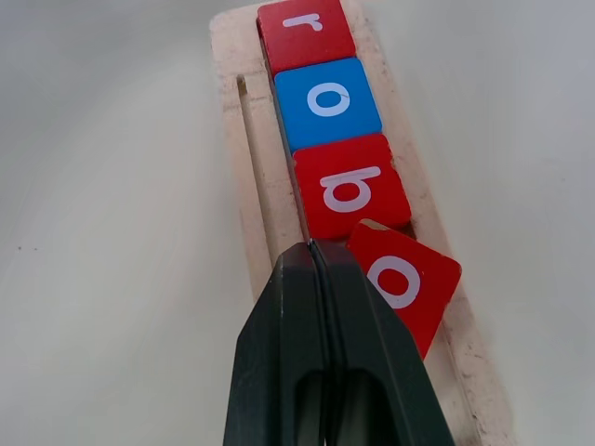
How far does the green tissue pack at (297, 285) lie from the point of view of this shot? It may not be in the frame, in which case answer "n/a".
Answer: n/a
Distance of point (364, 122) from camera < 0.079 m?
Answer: No
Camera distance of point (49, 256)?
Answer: About 0.124 m
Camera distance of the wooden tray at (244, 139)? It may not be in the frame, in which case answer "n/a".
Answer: About 0.117 m
